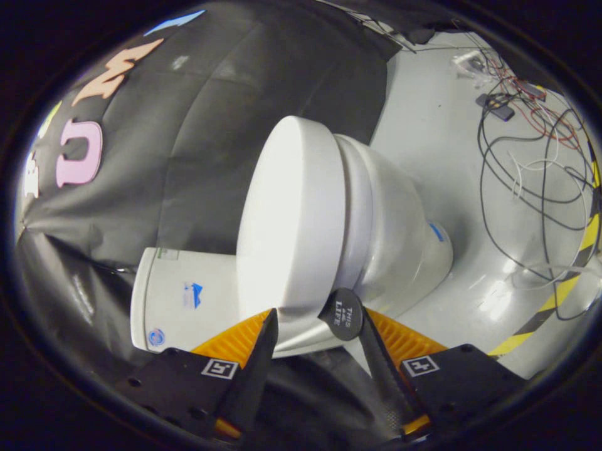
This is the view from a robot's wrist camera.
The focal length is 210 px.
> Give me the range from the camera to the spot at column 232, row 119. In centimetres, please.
About 51.8 centimetres
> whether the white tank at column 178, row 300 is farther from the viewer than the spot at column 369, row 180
Yes
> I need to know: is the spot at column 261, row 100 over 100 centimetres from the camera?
No
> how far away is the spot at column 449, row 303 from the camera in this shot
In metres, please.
About 0.343 metres
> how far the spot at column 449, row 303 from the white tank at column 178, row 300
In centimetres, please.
About 60.7 centimetres
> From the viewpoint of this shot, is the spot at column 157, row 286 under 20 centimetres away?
No
